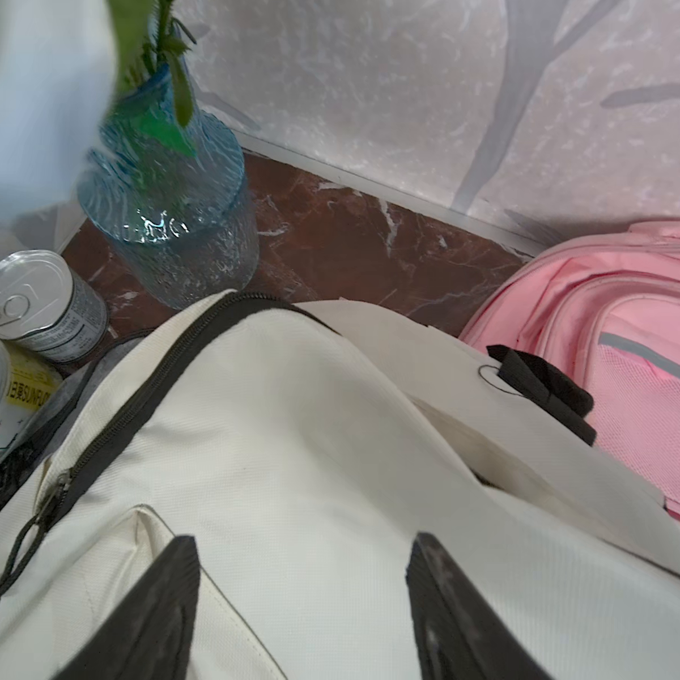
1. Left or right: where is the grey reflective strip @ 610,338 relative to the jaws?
Right!
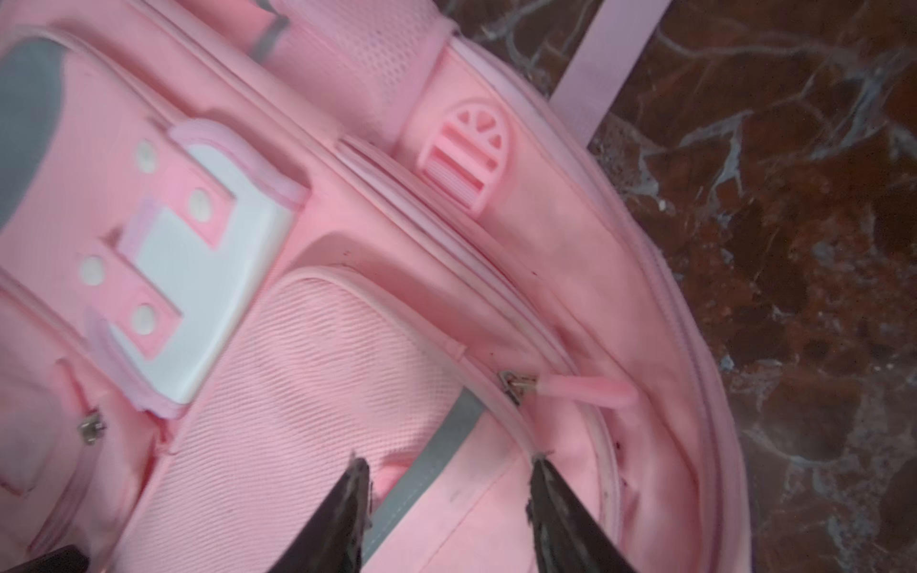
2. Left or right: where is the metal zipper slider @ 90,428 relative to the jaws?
Left!
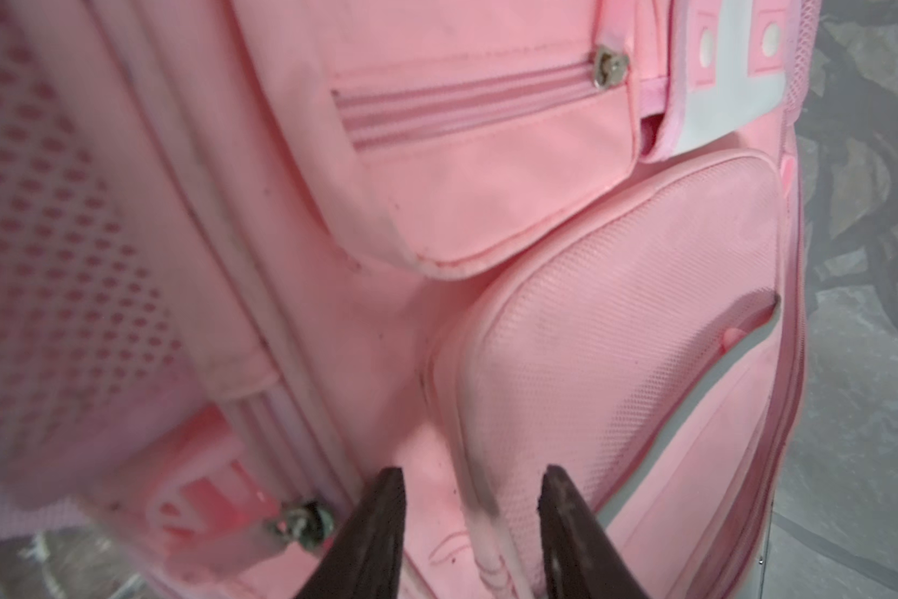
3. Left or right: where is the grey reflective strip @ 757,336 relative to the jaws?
Right!
